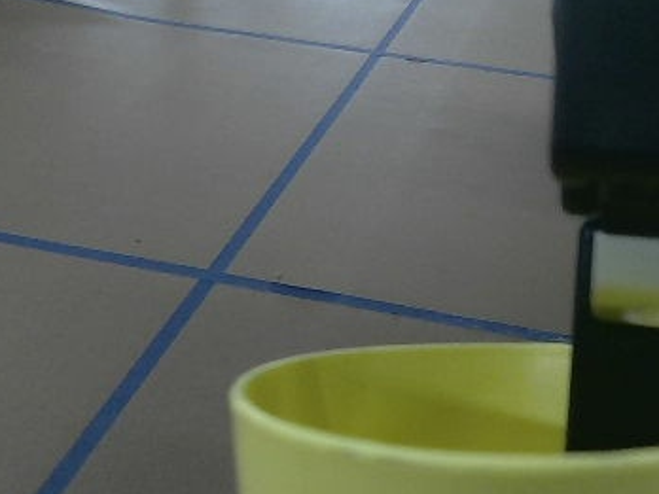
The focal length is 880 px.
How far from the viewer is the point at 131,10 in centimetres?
92.4

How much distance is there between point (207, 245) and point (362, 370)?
0.416 metres

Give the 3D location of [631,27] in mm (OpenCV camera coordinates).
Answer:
(43, -31, 121)

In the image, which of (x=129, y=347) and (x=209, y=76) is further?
(x=209, y=76)

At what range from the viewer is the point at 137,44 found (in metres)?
0.842

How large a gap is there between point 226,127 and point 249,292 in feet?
0.722

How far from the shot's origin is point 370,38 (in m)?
0.885

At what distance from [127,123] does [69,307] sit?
0.764 feet

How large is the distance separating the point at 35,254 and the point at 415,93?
14.30 inches

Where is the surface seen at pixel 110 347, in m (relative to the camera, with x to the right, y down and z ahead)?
(-0.113, 0.052, 0.476)

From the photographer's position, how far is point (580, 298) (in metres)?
0.143

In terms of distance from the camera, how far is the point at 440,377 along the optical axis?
15.7 cm

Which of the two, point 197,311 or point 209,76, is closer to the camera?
point 197,311

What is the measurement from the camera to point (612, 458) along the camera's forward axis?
9.6cm

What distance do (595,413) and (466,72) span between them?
71.8 cm

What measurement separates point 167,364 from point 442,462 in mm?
383

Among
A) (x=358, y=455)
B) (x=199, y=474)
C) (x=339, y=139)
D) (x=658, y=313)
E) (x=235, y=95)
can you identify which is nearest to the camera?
(x=358, y=455)

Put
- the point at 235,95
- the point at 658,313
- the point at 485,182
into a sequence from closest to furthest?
the point at 658,313 → the point at 485,182 → the point at 235,95

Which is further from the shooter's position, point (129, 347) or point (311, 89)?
point (311, 89)

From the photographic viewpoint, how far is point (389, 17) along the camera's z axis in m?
0.939

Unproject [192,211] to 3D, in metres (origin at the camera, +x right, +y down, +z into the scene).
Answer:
(-0.090, -0.024, 0.594)

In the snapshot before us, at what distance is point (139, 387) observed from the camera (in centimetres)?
45.2

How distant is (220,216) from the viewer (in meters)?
0.588
